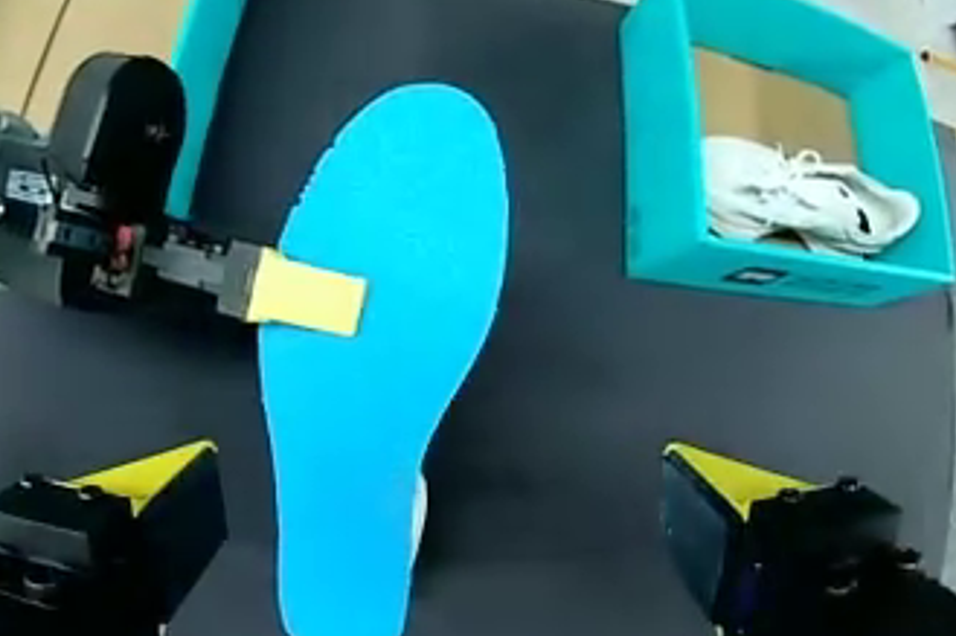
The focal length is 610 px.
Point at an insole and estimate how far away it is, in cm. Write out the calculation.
Pixel: (382, 361)
Endpoints: (260, 339), (455, 395)
Span in pixels = √((455 - 260)² + (395 - 339)²) = 203 px
True span ≈ 7.8 cm
Distance from the camera = focal length · true span / span in pixels = 610 · 7.8 / 203 = 23.4 cm
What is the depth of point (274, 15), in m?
0.592
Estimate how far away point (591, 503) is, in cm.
51.4
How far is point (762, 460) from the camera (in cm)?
55.2
